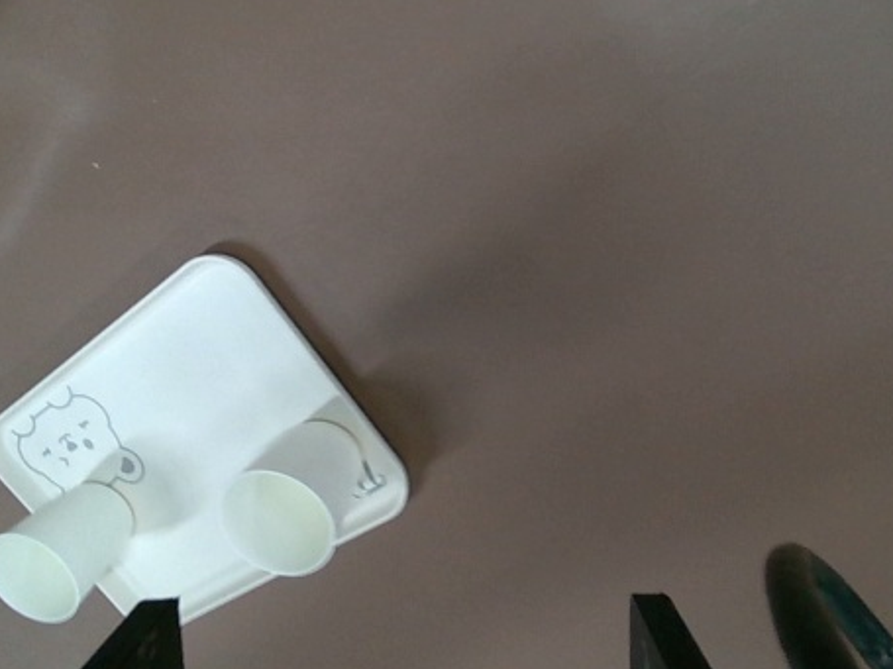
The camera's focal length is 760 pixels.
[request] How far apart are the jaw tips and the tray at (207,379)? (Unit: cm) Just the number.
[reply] 40.1
